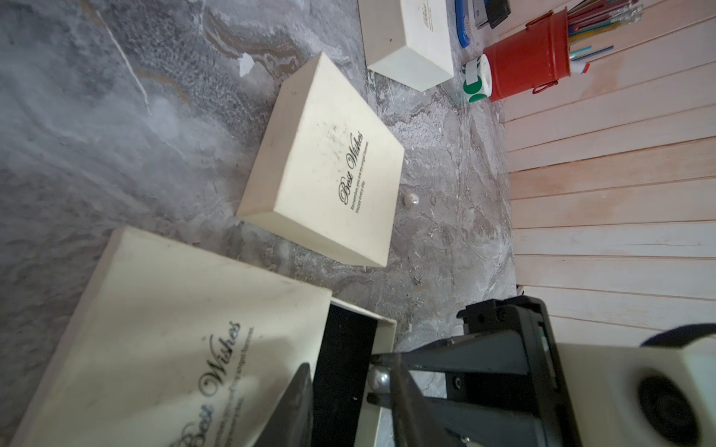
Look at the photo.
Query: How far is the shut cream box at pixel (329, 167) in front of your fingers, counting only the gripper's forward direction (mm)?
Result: 56 millimetres or so.
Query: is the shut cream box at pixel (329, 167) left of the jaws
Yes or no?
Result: yes
